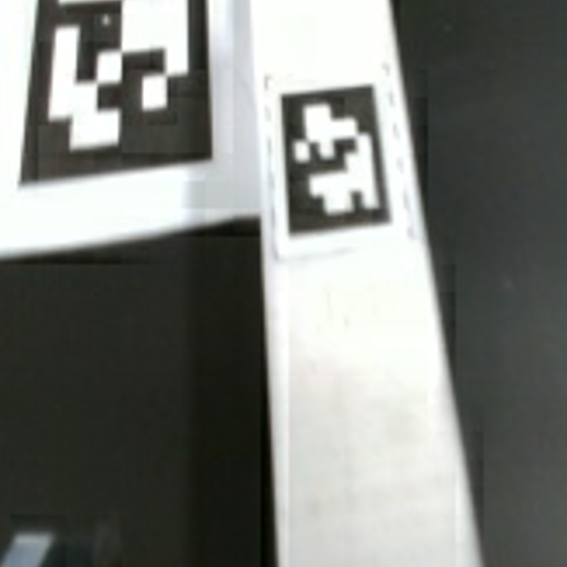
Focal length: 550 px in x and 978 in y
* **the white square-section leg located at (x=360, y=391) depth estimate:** 0.091 m
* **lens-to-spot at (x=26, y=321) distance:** 0.132 m
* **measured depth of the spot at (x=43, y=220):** 0.140 m
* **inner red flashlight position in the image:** No inner red flashlight in this image
